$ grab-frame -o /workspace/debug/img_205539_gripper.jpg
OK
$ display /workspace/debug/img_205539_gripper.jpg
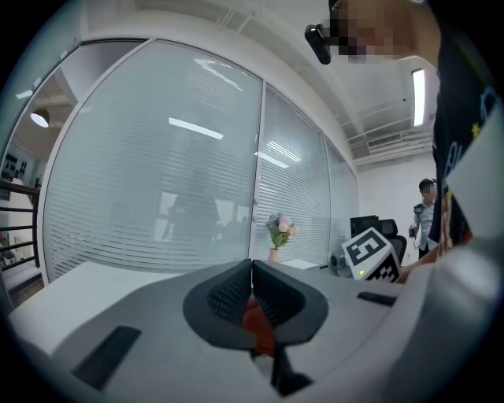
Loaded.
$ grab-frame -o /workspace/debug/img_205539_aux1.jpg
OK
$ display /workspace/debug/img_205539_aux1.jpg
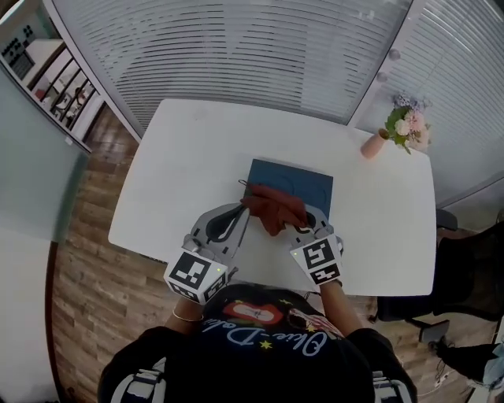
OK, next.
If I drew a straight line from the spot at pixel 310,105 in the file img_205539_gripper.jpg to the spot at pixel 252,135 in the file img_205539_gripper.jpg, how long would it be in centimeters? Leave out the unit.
140.5
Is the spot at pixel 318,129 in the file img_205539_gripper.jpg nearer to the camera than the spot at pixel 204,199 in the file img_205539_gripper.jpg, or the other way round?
spot at pixel 204,199 in the file img_205539_gripper.jpg
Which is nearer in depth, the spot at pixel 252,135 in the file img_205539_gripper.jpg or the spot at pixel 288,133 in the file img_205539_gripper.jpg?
spot at pixel 252,135 in the file img_205539_gripper.jpg
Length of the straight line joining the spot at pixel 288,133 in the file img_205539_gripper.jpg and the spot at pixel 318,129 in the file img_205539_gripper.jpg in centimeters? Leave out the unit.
78.7
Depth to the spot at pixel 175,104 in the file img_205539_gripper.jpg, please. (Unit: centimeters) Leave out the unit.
45.9
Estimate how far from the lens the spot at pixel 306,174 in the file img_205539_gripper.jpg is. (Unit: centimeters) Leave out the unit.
100.8
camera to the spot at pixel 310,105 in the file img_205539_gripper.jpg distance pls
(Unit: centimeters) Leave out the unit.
132.9
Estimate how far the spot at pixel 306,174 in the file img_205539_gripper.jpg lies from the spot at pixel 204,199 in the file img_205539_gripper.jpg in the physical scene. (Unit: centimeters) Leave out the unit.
88.2
